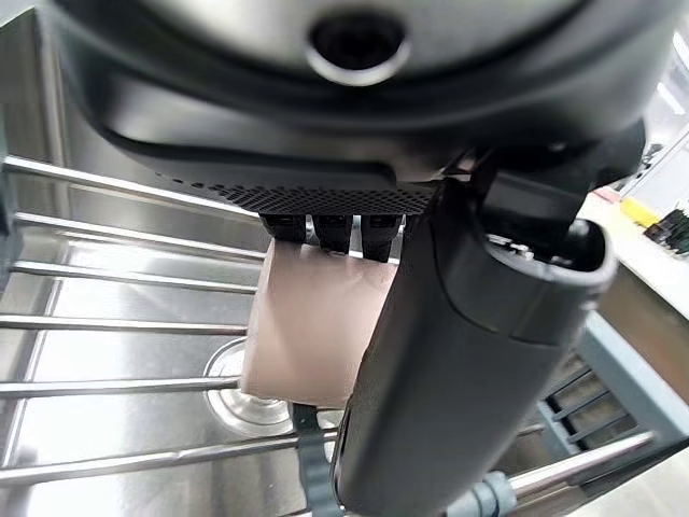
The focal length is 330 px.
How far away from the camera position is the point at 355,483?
10.1 centimetres

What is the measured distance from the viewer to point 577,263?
0.066 metres

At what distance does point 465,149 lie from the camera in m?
0.057

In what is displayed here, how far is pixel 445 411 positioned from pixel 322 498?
0.062 metres

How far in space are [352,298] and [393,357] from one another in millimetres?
54

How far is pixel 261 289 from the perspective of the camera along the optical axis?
0.440 feet

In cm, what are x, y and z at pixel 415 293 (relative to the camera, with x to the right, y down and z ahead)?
(1.2, 0.5, 7.3)

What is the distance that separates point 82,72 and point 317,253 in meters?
0.090

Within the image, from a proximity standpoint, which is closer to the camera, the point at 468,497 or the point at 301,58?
the point at 301,58

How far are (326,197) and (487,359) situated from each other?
0.054 meters

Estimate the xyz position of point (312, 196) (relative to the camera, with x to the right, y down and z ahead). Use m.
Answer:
(-0.012, -0.020, 0.084)

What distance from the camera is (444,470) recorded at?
88mm

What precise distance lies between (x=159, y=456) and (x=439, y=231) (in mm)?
119

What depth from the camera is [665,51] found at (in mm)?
46

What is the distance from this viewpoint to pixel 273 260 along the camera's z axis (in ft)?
0.419

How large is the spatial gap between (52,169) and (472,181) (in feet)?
0.685

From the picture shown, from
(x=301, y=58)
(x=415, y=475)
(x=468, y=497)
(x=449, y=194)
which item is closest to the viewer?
(x=301, y=58)

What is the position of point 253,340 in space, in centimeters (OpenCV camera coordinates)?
(-4.0, 2.6, 12.4)

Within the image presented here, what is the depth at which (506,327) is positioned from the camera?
0.206ft

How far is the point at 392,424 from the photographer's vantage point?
0.085 m

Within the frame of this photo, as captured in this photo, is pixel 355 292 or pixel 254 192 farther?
pixel 355 292

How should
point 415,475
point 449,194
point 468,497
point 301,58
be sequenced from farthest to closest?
point 468,497 > point 415,475 > point 449,194 > point 301,58

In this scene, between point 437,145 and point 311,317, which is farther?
point 311,317
